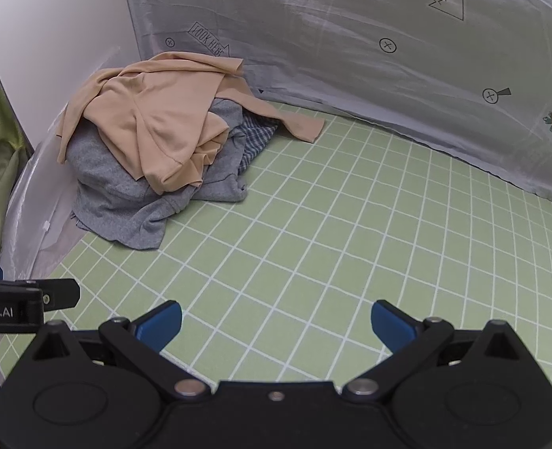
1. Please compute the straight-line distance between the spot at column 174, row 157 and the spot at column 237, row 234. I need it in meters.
0.125 m.
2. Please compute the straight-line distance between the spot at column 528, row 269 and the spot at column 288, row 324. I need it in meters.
0.328 m.
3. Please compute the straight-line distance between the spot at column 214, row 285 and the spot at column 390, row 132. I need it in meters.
0.410 m.
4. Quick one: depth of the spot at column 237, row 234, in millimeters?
350 mm.
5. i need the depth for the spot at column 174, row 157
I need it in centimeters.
34.6 cm.
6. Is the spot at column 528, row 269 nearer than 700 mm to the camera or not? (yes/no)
Yes.
